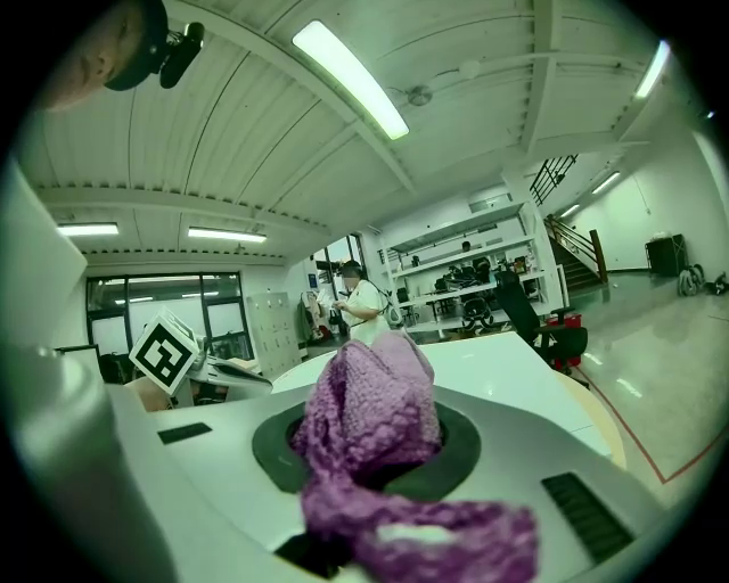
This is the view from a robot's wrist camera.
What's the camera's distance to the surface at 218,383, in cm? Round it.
About 16 cm

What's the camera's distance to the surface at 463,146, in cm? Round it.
About 173 cm

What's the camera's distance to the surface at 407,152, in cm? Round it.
About 181 cm

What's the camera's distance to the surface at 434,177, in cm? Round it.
About 234 cm

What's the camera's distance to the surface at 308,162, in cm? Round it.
About 165 cm

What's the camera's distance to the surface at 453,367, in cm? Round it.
About 23 cm

